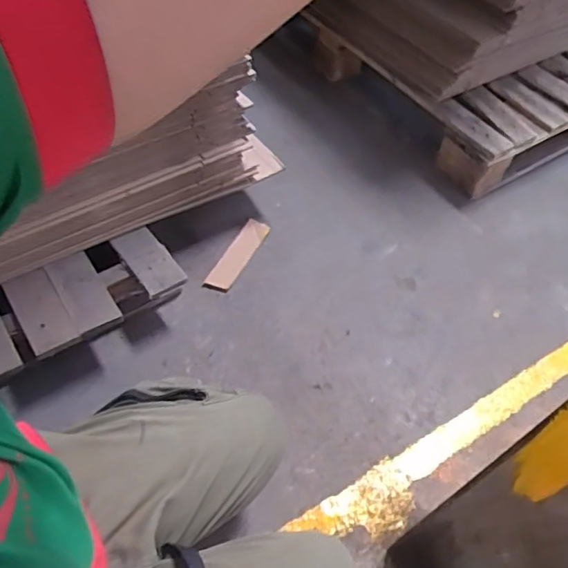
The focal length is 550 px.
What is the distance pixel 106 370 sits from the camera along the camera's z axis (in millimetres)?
1020

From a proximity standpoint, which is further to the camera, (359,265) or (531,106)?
(531,106)

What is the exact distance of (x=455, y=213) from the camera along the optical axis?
1.317 meters

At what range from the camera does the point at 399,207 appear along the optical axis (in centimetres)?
132.2

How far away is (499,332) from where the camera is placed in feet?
3.735

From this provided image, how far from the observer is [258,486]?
730mm

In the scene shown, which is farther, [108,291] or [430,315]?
[430,315]

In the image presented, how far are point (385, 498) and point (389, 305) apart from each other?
0.393m

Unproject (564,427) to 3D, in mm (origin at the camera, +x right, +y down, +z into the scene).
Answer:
(250, 128, 494)

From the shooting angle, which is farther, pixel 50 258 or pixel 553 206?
pixel 553 206

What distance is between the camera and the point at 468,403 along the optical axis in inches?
40.79

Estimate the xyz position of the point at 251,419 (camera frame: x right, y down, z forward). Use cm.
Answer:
(-4.3, 18.1, 73.7)

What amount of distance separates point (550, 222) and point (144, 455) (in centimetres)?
117.1

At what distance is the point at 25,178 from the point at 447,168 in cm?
131.7

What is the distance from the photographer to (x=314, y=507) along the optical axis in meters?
0.894

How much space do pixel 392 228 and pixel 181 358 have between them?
22.41 inches

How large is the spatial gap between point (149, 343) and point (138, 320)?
0.048 meters

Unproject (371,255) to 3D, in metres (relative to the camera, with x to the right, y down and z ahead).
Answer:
(0.194, -0.064, 1.230)

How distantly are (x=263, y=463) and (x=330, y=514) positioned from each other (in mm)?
230

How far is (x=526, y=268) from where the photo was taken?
126.7 centimetres

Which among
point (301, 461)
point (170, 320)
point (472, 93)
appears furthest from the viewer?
point (472, 93)

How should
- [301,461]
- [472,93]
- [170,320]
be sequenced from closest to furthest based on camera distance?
[301,461] → [170,320] → [472,93]

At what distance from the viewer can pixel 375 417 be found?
1.003 metres
